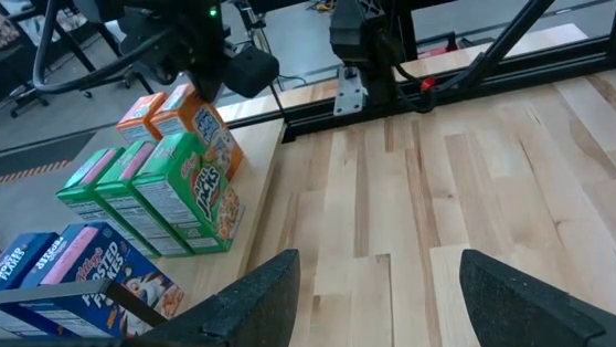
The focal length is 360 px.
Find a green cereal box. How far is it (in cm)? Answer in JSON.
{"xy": [180, 181], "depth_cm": 35.1}
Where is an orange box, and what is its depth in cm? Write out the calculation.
Location: (187, 114)
Edges: (165, 100), (240, 161)
Apparent size = √((240 − 165)² + (161 − 100)²) = 97 px
Physical size ≈ 12.9 cm
Distance = focal length × physical size ÷ apparent size = 360 × 12.9 ÷ 97 = 47.9 cm
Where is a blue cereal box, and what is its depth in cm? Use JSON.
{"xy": [94, 254], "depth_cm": 29.2}
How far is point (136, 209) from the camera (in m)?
0.367
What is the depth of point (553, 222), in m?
0.377
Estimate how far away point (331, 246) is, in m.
0.438
